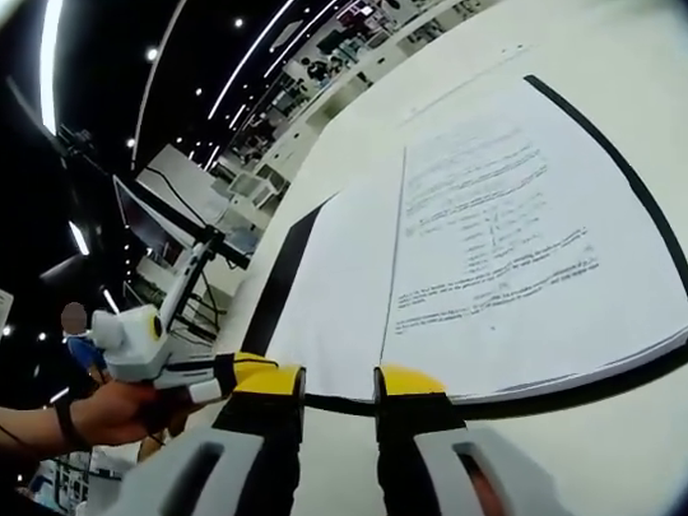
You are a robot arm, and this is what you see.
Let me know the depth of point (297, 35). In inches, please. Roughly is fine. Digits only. 168
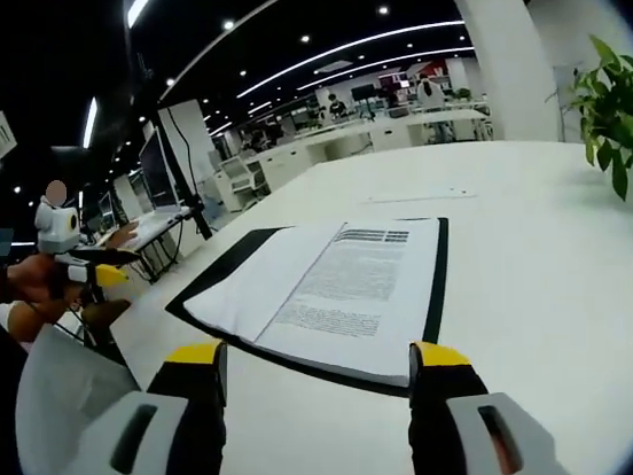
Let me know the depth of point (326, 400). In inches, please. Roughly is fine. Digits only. 7
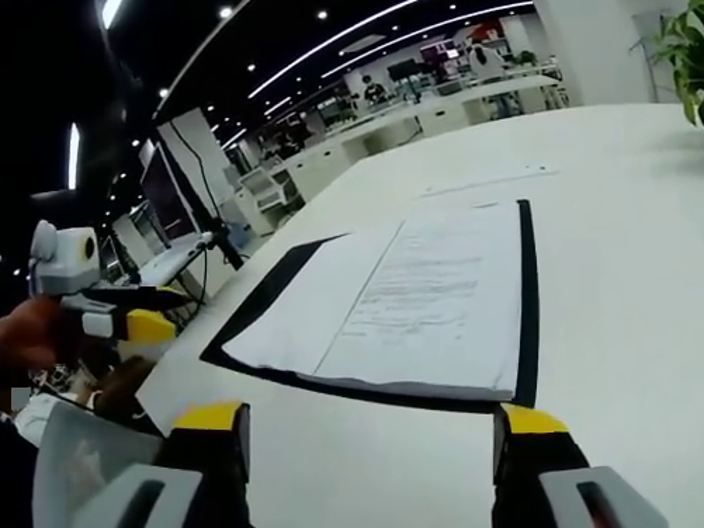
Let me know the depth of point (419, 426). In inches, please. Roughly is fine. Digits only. 8
